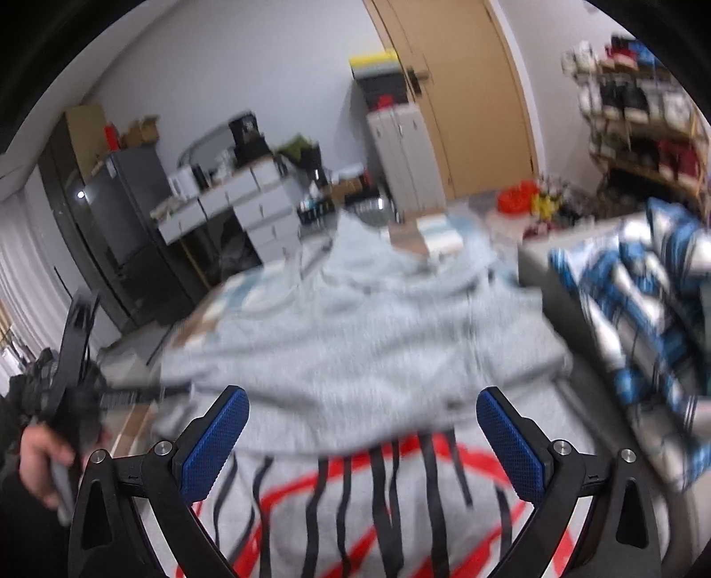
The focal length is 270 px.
Operator: What's the depth to the point at (x=332, y=380)?
Robot: 24.9 cm.
Operator: Roughly how much farther back than the point at (x=244, y=520) is the tan door located at (x=467, y=98)? (Use "null" if it's out of view.)
Robot: 118.8 cm.
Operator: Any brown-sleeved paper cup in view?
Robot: No.
